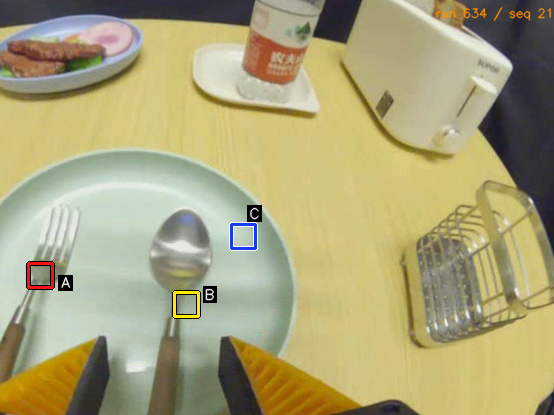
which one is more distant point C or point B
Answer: point C
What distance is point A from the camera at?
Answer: 163 mm
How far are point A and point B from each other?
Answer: 95 mm
